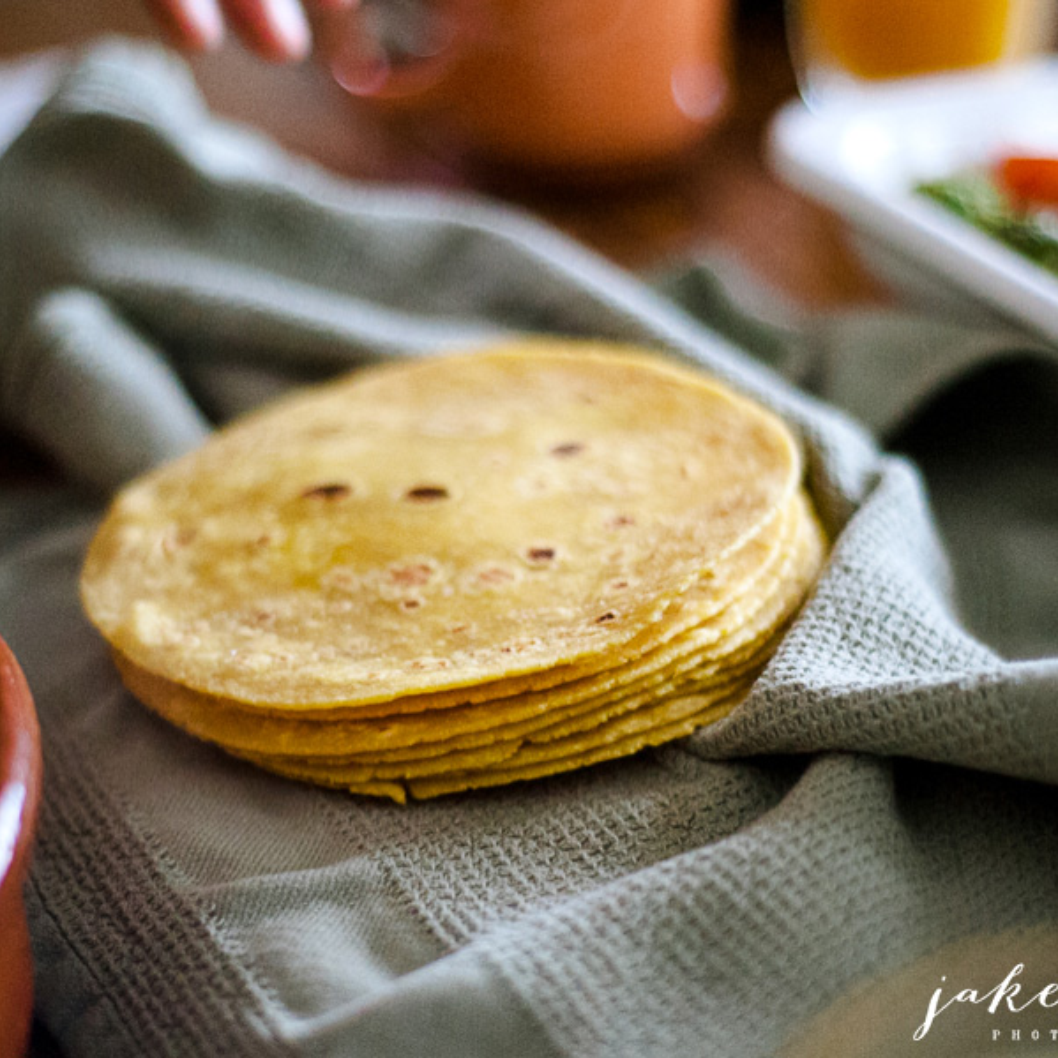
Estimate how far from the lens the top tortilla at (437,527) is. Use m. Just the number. 0.370
